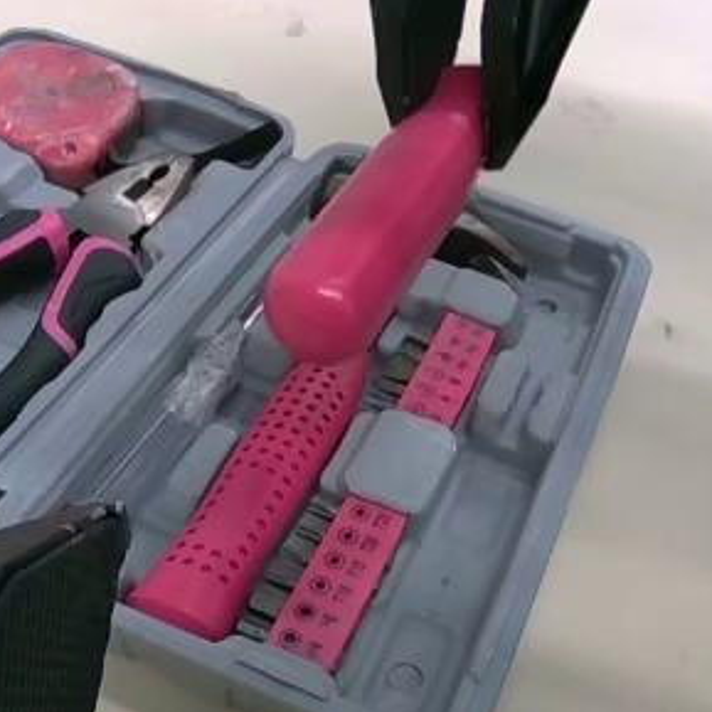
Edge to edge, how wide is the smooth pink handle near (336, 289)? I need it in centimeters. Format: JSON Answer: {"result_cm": 2.1}
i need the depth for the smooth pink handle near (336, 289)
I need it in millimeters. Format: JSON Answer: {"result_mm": 172}
